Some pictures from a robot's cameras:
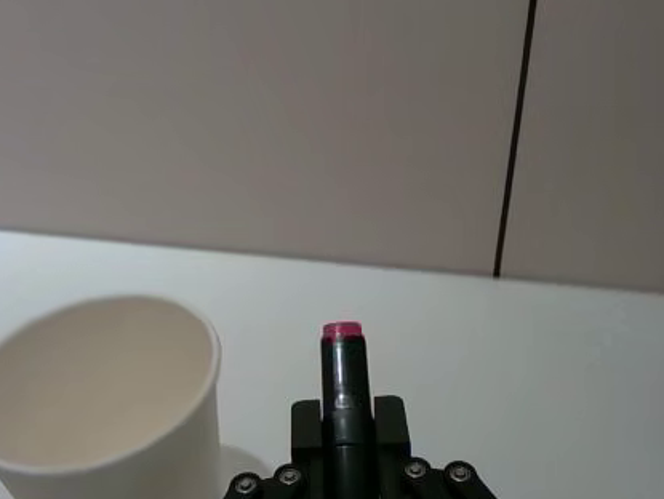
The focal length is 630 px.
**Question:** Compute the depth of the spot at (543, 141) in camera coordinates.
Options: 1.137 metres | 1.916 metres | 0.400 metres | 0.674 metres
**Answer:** 0.400 metres

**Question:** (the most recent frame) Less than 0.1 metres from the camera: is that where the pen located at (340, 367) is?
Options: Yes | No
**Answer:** No

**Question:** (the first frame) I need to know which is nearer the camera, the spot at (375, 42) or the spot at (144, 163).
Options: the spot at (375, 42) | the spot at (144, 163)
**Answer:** the spot at (375, 42)

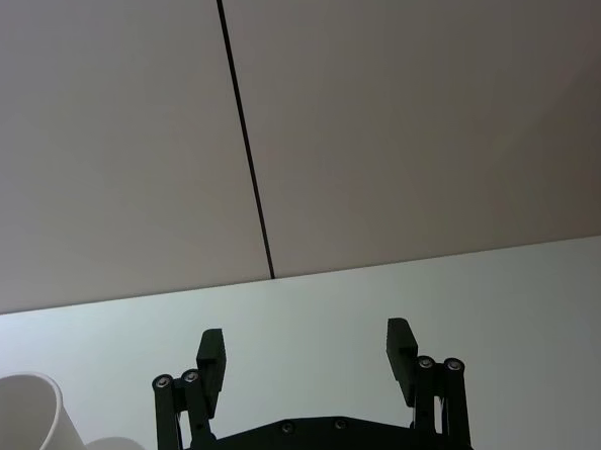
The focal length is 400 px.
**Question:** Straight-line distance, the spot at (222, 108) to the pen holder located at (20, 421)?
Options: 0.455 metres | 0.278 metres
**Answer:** 0.278 metres

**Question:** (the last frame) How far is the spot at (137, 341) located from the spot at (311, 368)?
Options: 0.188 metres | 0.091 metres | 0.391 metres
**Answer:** 0.188 metres

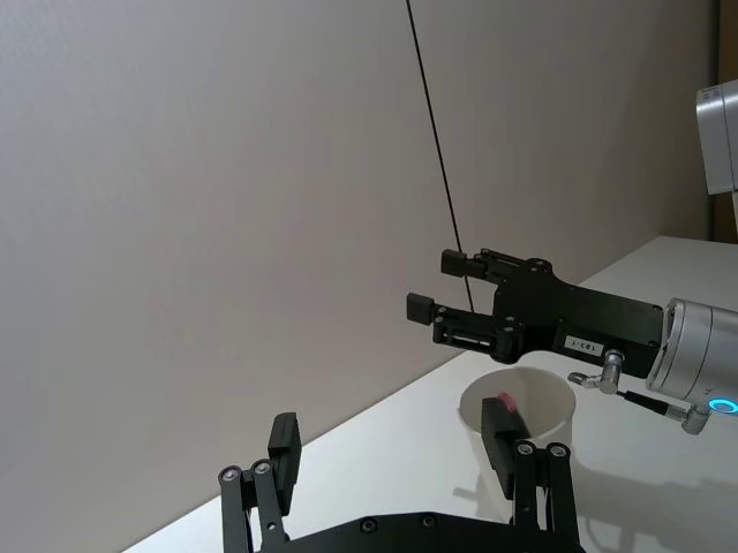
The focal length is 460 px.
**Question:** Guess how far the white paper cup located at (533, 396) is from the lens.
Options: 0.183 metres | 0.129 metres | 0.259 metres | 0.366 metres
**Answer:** 0.366 metres

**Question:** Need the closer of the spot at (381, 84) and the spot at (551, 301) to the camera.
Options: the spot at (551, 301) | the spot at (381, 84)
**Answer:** the spot at (551, 301)

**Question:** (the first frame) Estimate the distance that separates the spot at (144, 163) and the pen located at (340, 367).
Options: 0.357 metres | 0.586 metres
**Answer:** 0.357 metres

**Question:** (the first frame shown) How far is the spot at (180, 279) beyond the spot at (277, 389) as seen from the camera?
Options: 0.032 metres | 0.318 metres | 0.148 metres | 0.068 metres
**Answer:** 0.068 metres

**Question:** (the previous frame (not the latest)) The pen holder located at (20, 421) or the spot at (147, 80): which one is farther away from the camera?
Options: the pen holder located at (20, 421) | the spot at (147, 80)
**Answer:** the spot at (147, 80)

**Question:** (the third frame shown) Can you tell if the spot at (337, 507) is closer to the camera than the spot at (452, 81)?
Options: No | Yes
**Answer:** Yes

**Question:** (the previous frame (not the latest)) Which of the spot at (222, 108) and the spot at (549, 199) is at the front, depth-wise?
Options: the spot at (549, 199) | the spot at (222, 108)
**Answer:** the spot at (222, 108)

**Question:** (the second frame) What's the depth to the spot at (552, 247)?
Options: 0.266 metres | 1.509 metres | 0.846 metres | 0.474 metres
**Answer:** 0.474 metres

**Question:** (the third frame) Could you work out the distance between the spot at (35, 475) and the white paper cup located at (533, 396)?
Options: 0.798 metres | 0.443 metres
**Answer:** 0.443 metres

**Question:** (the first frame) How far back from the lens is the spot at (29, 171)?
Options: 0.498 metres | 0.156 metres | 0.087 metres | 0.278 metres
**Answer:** 0.498 metres

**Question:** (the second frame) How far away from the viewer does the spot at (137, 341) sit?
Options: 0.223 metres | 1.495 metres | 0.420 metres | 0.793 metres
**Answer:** 0.420 metres

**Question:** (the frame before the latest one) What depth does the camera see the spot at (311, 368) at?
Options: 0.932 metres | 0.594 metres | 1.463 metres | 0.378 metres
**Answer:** 0.378 metres

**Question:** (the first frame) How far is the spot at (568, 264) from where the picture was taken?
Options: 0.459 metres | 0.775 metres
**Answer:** 0.459 metres

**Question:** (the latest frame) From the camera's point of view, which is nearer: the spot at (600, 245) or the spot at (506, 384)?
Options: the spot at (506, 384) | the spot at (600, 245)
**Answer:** the spot at (506, 384)

